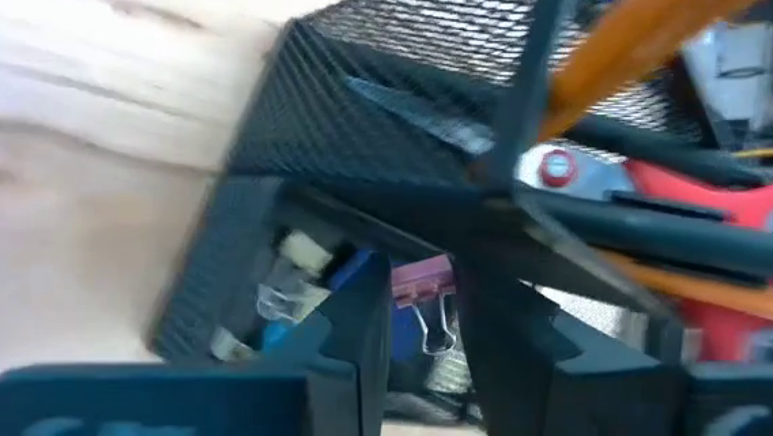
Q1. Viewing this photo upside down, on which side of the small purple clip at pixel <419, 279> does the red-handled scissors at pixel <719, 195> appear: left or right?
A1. Left.

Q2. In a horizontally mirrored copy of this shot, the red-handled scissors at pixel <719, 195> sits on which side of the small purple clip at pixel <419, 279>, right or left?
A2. Left.

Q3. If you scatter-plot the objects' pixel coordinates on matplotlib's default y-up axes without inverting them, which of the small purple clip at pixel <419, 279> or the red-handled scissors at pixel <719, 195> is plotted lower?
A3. The red-handled scissors.

